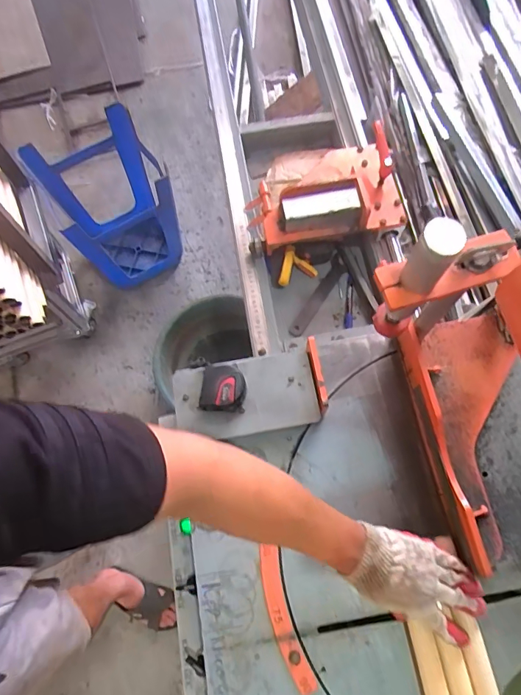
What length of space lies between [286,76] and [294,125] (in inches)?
40.94

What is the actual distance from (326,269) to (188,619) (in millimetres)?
630

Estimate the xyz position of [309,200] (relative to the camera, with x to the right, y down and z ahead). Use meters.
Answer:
(0.081, -0.244, 0.727)

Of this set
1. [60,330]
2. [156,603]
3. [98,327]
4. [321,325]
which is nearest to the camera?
[321,325]

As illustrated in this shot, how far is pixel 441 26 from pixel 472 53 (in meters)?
0.242

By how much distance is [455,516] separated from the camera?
1.774 ft

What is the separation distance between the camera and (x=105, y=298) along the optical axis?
1446mm

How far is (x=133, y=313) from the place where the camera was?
1450 mm

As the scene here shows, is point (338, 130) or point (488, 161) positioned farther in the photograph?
point (488, 161)

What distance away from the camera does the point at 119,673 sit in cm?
109.7

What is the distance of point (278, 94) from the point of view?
1760 mm

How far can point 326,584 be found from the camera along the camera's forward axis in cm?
56.5

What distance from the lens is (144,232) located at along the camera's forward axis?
150.9 cm

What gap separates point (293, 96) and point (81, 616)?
184.6cm

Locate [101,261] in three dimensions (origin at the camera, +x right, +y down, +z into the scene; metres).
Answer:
(-0.517, -0.278, 1.416)

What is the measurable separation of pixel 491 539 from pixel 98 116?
6.247ft

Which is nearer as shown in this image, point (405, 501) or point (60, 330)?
point (405, 501)

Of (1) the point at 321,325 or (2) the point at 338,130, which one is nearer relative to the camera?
(1) the point at 321,325

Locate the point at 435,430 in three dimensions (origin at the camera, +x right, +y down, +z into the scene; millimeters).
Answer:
(227, 108, 567)

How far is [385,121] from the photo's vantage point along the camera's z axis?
167.8 cm

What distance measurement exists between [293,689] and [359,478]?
264mm

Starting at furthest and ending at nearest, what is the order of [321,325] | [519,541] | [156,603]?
[156,603]
[321,325]
[519,541]

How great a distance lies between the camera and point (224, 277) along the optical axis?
1.476 m
